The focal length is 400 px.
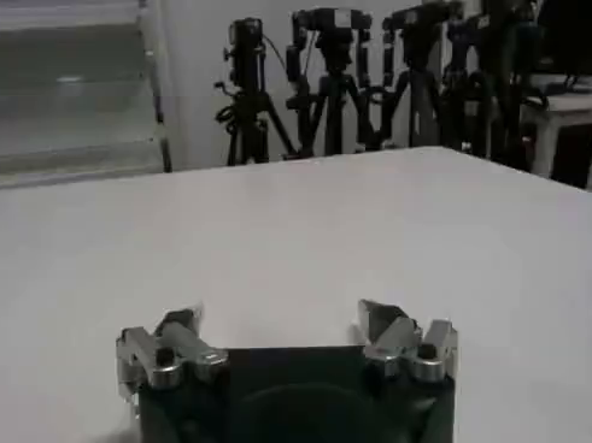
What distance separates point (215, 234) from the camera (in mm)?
378

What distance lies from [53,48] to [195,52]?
45.5 centimetres

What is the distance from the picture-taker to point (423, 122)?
4.044 ft

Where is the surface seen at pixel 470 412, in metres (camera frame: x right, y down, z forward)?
(0.074, 0.081, 0.171)

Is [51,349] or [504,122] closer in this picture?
[51,349]

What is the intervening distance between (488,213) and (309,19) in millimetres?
904

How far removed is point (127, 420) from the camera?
172 mm

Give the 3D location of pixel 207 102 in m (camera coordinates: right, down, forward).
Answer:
(-0.326, -0.436, 1.462)

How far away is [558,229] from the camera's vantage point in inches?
13.53

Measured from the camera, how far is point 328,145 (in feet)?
4.019

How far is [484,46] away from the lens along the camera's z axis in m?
1.309

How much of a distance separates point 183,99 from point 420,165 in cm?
109.0

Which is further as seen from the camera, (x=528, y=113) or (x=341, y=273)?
(x=528, y=113)

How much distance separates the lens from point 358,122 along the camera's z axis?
52.41 inches

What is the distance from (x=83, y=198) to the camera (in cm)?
52.8

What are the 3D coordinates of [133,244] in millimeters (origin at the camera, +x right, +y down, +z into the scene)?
(-152, 22, 363)

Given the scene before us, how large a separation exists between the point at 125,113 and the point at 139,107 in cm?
4.7

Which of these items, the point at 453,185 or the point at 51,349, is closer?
the point at 51,349

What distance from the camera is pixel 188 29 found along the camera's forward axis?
4.549ft

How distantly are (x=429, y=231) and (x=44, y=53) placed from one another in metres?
1.292

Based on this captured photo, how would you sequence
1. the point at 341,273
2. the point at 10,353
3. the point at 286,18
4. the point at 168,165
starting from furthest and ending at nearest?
the point at 286,18 → the point at 168,165 → the point at 341,273 → the point at 10,353

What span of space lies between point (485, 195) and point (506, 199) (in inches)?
0.83

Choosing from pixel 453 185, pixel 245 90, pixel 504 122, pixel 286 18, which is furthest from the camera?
pixel 286 18
